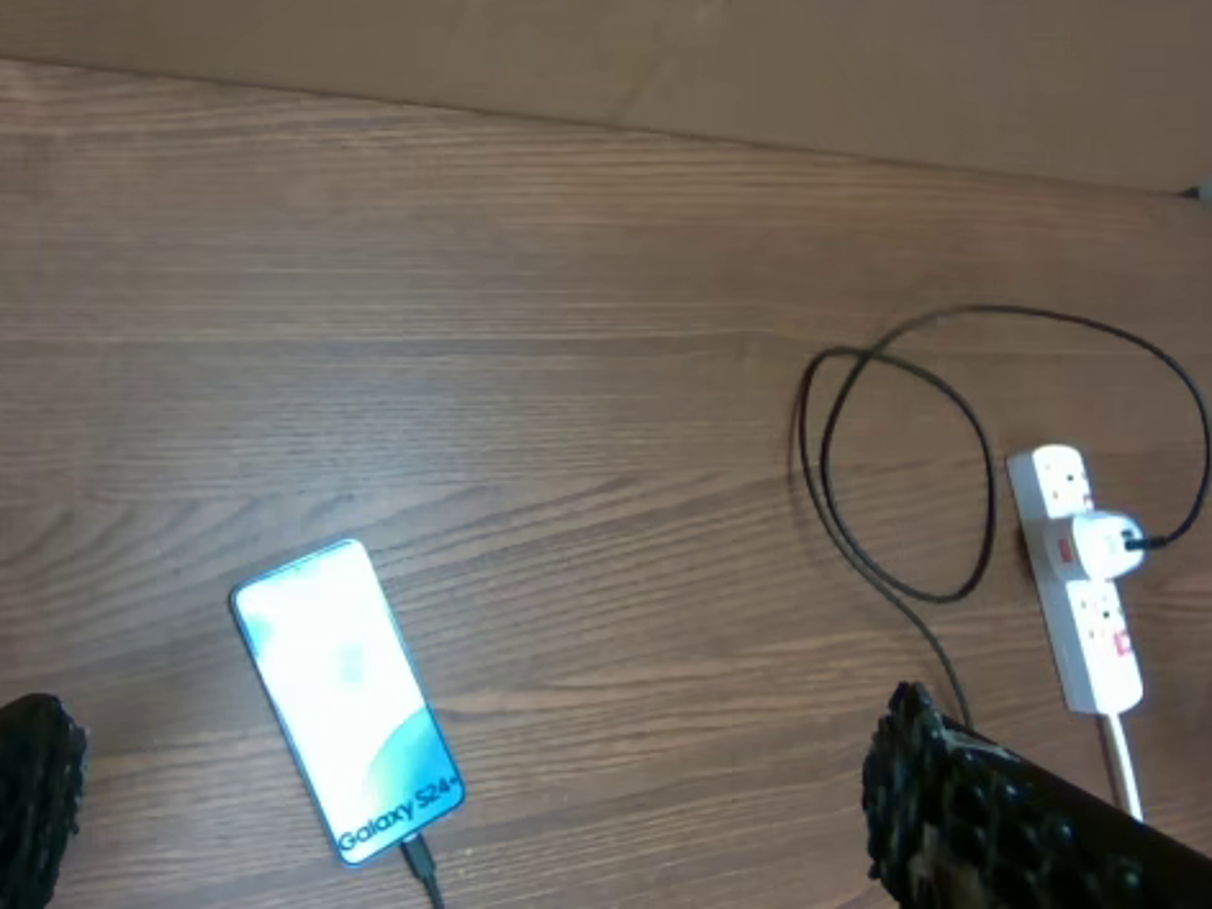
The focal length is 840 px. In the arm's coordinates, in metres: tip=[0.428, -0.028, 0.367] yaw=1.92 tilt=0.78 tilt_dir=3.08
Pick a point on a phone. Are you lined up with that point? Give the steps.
Phone: pixel (311, 609)
Going straight down, the gripper lands at: (217, 676)
Gap right in the picture: about 0.046 m
Gap up in the picture: about 0.034 m
Picture right, in the arm's axes = (cos(yaw), sin(yaw)) = (cos(1.92), sin(1.92)) = (-0.342, 0.940)
Picture up, in the arm's axes = (-sin(yaw), cos(yaw)) = (-0.940, -0.342)
Move = gap right * picture right + gap up * picture up = 0.046 * (-0.342, 0.940) + 0.034 * (-0.940, -0.342) = (-0.048, 0.032) m
Target = tip + move = (0.428, -0.028) + (-0.048, 0.032) = (0.380, 0.004) m
Length of the move = sqrt((-0.048)^2 + 0.032^2) = 0.058 m
Lined up (within 0.02 m)? 0.058 >= 0.02, so no
